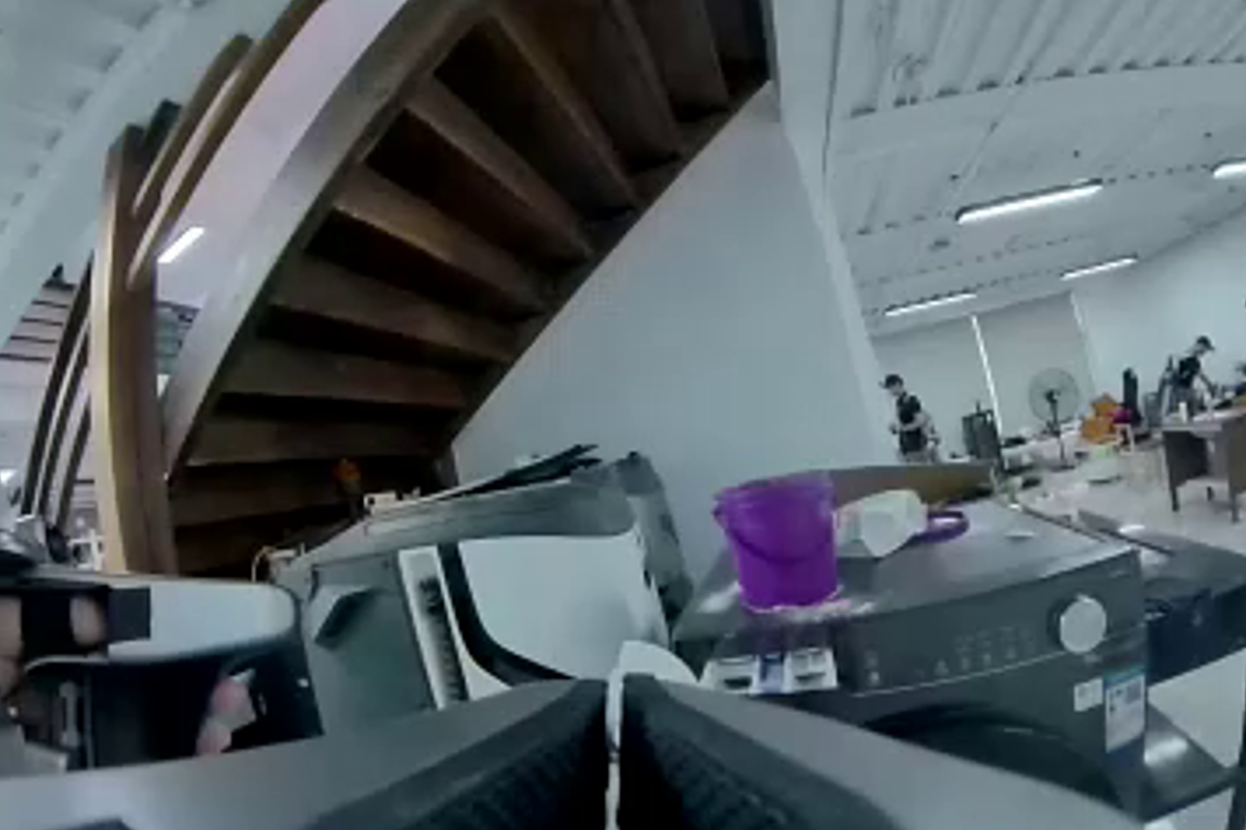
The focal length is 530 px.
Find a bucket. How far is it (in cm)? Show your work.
Location: (775, 541)
Edges: (731, 550), (835, 536)
Size in the image = sqrt((835 - 731)^2 + (550 - 536)^2) = 105 px
Actual size ≈ 14.0 cm
Distance = focal length * actual size / size in the image = 530 * 14.0 / 105 = 70.7 cm
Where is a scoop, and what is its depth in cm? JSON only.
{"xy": [880, 527], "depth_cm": 81.0}
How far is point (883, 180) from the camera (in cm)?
318.7
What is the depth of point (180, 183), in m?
1.065
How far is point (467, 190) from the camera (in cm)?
143.0
